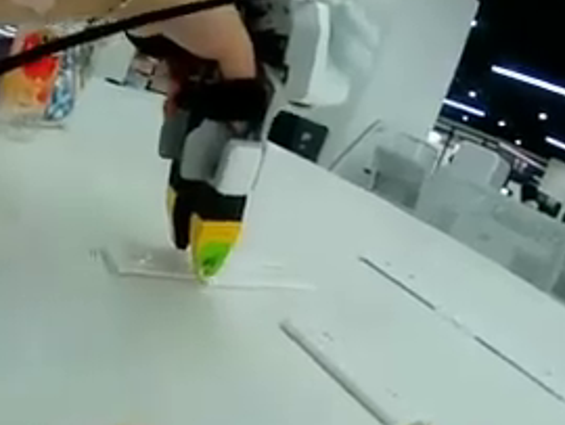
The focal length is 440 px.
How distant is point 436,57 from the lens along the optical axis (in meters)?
3.136

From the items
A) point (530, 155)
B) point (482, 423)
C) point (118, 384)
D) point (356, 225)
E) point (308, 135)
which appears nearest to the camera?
point (118, 384)

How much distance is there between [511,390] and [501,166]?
232.0 cm

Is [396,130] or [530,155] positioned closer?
[396,130]

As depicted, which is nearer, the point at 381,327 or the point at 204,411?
the point at 204,411

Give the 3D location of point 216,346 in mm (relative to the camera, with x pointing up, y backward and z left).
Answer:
(-74, -236, 36)

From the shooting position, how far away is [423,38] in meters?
2.985

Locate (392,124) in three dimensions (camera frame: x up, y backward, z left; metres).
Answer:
(0.648, -3.153, -0.812)

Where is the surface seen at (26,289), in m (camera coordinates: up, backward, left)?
(-0.041, -0.204, 0.136)

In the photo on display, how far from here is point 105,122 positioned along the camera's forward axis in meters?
0.720

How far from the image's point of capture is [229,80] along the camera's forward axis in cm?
25.9

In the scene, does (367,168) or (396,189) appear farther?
(367,168)

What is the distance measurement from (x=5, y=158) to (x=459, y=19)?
3.543 m

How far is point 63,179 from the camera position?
0.385 meters

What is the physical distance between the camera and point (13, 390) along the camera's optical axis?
0.140m

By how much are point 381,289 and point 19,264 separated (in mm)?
344

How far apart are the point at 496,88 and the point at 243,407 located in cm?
550.2

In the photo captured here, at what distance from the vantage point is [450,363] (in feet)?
1.090

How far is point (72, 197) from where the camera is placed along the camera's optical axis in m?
0.351

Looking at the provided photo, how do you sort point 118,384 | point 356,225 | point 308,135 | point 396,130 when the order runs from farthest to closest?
point 396,130
point 308,135
point 356,225
point 118,384

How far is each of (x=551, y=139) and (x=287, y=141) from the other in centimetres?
413.3

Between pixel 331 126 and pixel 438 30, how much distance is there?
1.179 metres

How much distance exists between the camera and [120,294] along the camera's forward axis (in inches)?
9.64
